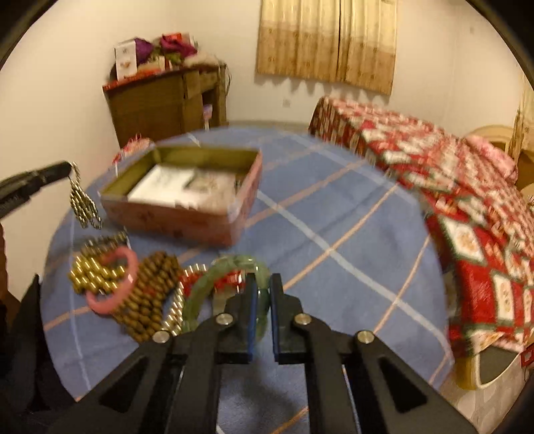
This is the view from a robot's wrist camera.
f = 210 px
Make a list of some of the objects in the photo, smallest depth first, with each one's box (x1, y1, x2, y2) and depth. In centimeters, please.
- pink bangle: [86, 246, 139, 314], 14.0 cm
- white paper: [127, 165, 235, 213], 28.6 cm
- wooden desk: [104, 65, 227, 148], 98.4 cm

